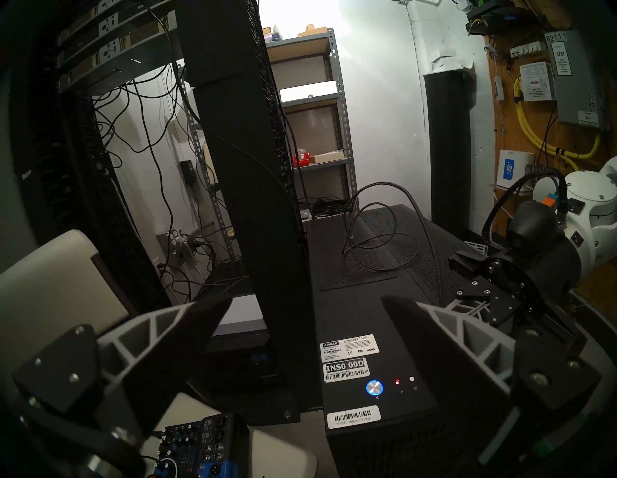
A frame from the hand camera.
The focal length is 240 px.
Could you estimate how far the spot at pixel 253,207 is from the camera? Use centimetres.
About 51.1 cm.
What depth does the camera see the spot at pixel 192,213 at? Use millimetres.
Maybe 1690 mm.
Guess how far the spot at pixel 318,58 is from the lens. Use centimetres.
Approximately 145.8 cm.
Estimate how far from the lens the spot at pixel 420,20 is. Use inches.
I'd estimate 51.7 in.
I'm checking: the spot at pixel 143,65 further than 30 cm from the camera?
yep
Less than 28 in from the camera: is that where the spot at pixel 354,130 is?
nope
